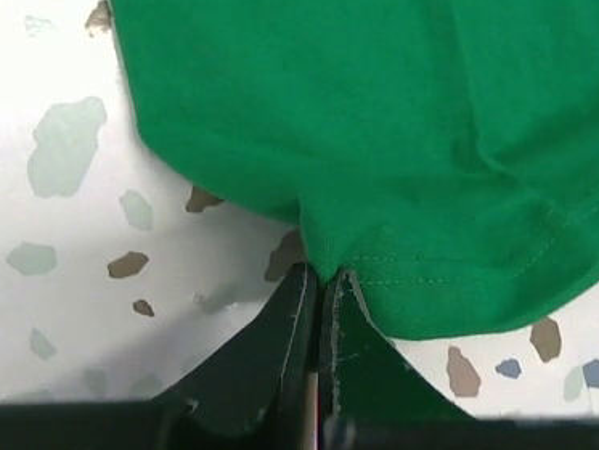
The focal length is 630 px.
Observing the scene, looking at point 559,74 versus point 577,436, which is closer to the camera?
point 577,436

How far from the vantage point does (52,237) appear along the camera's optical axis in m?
0.163

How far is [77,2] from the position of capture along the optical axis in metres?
0.162

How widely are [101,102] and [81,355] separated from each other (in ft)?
0.214

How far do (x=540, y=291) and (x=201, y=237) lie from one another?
3.90 inches

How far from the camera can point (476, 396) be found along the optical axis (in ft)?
0.716

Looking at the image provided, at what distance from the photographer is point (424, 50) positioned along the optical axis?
0.650 ft

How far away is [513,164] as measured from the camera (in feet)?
0.670

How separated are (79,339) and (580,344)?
0.181 m

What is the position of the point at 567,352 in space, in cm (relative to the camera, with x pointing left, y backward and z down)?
(-10.3, -23.6, 4.9)

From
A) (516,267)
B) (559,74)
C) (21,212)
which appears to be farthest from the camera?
(559,74)

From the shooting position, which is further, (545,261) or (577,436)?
(545,261)

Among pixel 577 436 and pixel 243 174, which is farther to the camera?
pixel 243 174

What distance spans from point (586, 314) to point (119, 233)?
0.178 metres

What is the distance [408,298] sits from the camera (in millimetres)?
160

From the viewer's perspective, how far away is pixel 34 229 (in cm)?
16.1

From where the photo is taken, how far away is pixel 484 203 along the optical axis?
0.631 feet

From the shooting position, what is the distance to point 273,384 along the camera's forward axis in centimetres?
8.3

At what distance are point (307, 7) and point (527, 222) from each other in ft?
0.310

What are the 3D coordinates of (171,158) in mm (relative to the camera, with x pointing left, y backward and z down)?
(34, -169, -18)

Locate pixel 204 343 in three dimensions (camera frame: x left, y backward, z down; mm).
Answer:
(26, -179, 32)

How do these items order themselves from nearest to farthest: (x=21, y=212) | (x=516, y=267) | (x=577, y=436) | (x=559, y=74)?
(x=577, y=436) < (x=21, y=212) < (x=516, y=267) < (x=559, y=74)

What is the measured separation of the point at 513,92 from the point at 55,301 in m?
0.159
